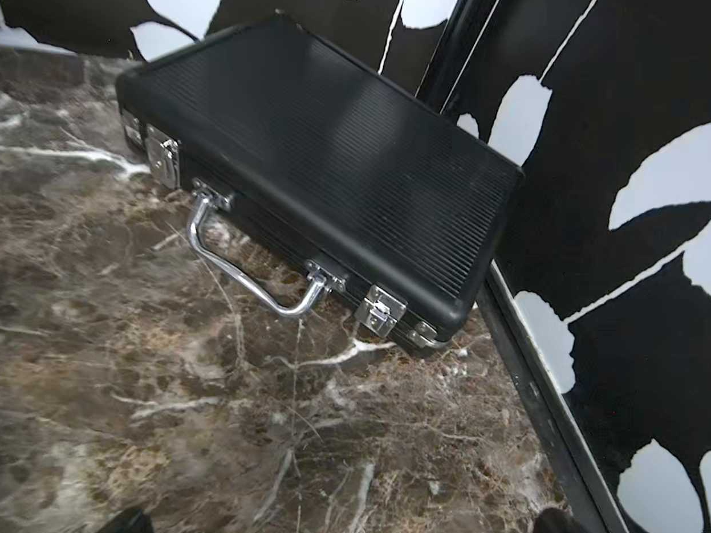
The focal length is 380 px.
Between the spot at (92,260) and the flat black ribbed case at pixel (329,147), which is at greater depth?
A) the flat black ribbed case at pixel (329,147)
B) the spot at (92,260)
A) the flat black ribbed case at pixel (329,147)
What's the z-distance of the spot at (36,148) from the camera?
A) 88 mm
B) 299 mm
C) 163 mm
B) 299 mm
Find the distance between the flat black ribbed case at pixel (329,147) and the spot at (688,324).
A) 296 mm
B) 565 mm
A) 296 mm
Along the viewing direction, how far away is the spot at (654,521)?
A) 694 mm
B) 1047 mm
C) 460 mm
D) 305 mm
D) 305 mm
